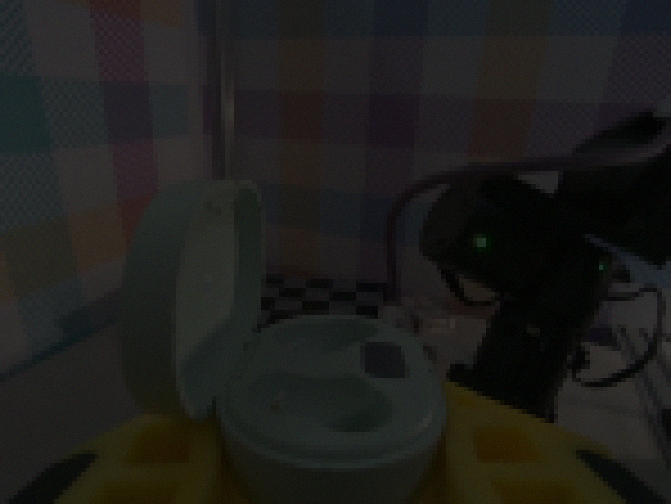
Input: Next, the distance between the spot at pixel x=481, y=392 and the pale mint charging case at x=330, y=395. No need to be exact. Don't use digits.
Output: twenty-one centimetres
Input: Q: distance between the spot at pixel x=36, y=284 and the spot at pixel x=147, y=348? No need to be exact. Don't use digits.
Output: sixty-one centimetres
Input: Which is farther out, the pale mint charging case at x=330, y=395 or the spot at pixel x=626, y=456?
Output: the spot at pixel x=626, y=456
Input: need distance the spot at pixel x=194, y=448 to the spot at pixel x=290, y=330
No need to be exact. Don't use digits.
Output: four centimetres
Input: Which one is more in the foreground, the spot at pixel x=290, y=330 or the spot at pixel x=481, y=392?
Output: the spot at pixel x=290, y=330
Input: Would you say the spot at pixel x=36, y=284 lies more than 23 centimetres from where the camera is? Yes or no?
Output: yes
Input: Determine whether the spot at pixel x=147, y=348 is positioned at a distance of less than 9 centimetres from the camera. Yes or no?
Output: yes
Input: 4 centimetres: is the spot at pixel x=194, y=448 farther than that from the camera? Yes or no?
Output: yes
